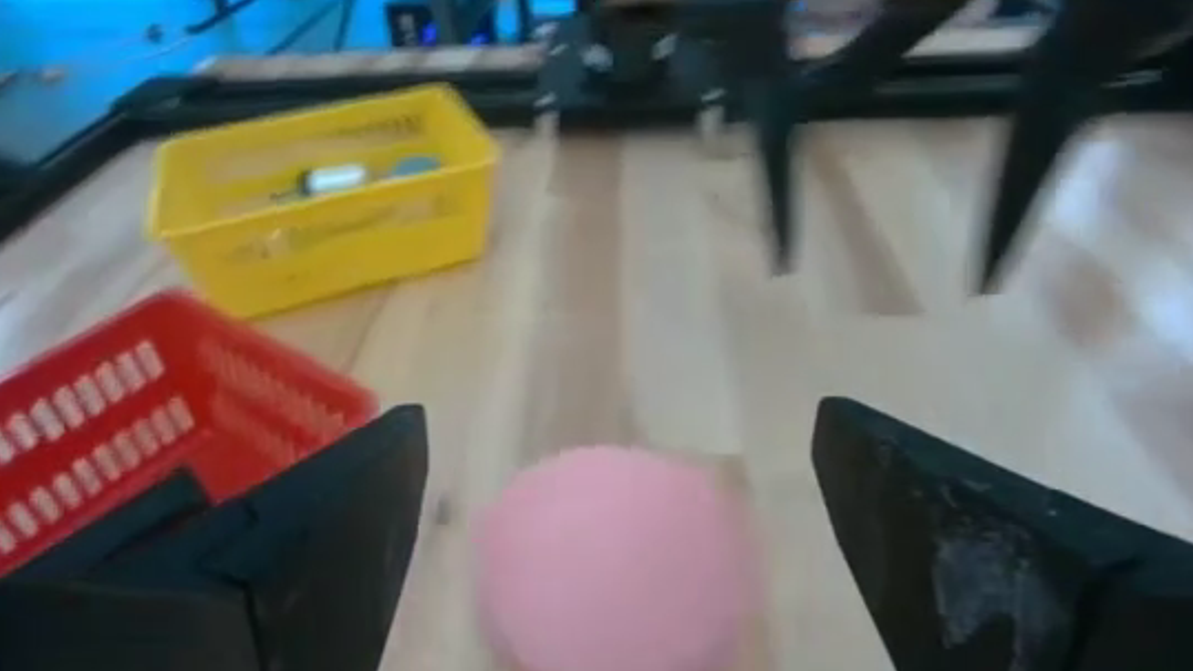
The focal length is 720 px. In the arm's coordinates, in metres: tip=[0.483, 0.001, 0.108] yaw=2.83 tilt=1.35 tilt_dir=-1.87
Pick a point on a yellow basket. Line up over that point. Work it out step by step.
Yellow basket: pixel (273, 255)
Going straight down, the gripper lands: below the image
Offset right in the image: about -0.143 m
Offset up in the image: about 0.196 m
Image right, in the arm's axes = (cos(yaw), sin(yaw)) = (cos(2.83), sin(2.83)) = (-0.952, 0.307)
Image up, in the arm's axes = (-sin(yaw), cos(yaw)) = (-0.307, -0.952)
Move = offset right * image right + offset up * image up = -0.143 * (-0.952, 0.307) + 0.196 * (-0.307, -0.952) = (0.076, -0.230) m
Target = tip + move = (0.483, 0.001) + (0.076, -0.230) = (0.559, -0.229) m
Distance to move = sqrt(0.076^2 + (-0.230)^2) = 0.242 m
Lined up before the move (within 0.02 m)? 0.242 >= 0.02, so no
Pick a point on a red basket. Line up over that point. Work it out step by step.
Red basket: pixel (169, 393)
Going straight down, the gripper lands: below the image
Offset right in the image: about -0.159 m
Offset up in the image: about 0.120 m
Image right, in the arm's axes = (cos(yaw), sin(yaw)) = (cos(2.83), sin(2.83)) = (-0.952, 0.307)
Image up, in the arm's axes = (-sin(yaw), cos(yaw)) = (-0.307, -0.952)
Move = offset right * image right + offset up * image up = -0.159 * (-0.952, 0.307) + 0.120 * (-0.307, -0.952) = (0.115, -0.163) m
Target = tip + move = (0.483, 0.001) + (0.115, -0.163) = (0.598, -0.162) m
Distance to move = sqrt(0.115^2 + (-0.163)^2) = 0.199 m
Lined up before the move (within 0.02 m)? 0.199 >= 0.02, so no
